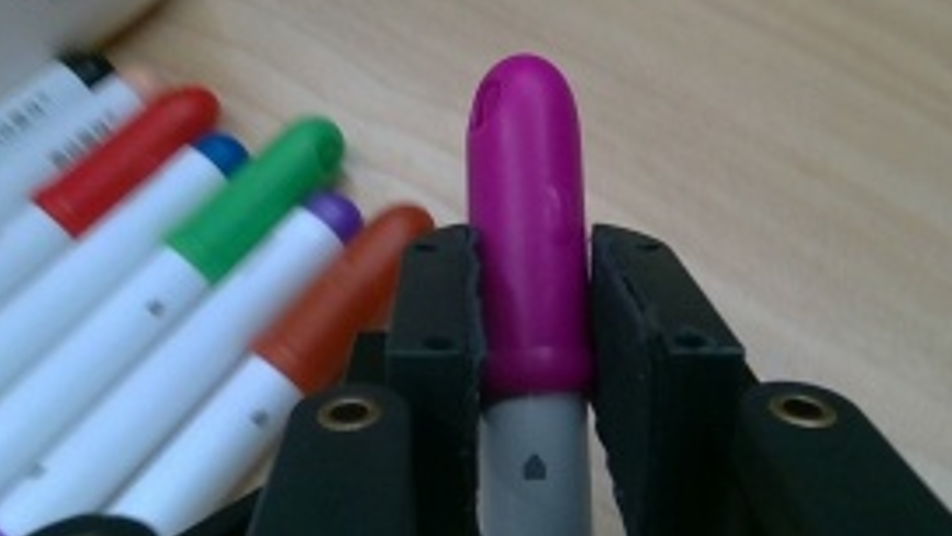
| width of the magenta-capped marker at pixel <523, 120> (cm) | 1.4 |
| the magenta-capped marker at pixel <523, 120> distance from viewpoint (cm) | 10.8 |
